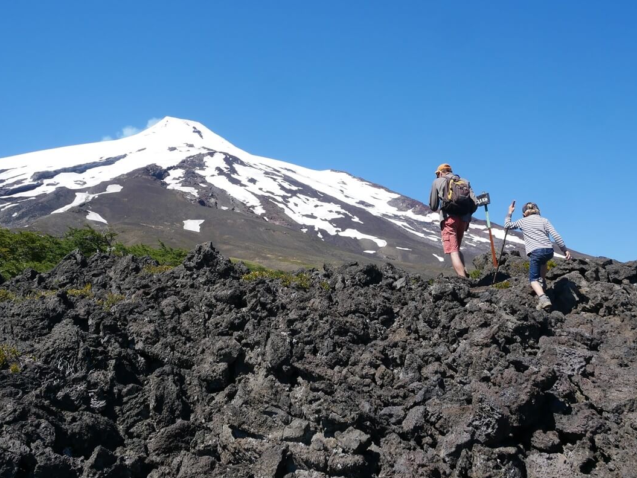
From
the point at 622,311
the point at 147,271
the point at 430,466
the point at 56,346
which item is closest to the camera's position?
the point at 430,466

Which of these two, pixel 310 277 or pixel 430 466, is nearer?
pixel 430 466

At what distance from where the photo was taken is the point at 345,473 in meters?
6.02

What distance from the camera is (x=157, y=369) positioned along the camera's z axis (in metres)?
7.36

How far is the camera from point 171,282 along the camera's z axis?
32.3 feet

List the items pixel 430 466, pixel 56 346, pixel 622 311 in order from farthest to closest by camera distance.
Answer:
pixel 622 311, pixel 56 346, pixel 430 466

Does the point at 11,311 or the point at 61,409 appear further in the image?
the point at 11,311

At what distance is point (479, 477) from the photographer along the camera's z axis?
5919mm

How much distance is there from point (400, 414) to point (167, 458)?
2643 millimetres

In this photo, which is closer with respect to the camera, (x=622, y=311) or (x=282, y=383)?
(x=282, y=383)

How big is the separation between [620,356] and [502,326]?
1498 mm

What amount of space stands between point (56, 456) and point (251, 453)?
2.02 m

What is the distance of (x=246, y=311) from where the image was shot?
8.44 m

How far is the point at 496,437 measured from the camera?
6.17 metres

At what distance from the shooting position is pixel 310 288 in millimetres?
10024

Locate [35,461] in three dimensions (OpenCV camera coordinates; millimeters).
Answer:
(-2691, 2122, 5514)

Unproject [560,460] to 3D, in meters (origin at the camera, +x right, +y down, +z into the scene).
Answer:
(2.53, 2.31, 6.17)

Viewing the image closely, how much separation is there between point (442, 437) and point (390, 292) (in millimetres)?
3567

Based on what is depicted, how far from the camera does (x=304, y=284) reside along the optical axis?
10.3m

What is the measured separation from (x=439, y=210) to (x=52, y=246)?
20995 mm

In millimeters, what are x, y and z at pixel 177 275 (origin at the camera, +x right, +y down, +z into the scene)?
(-2419, 635, 9999)

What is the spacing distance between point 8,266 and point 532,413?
1812cm

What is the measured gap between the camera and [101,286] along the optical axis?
10.7 meters
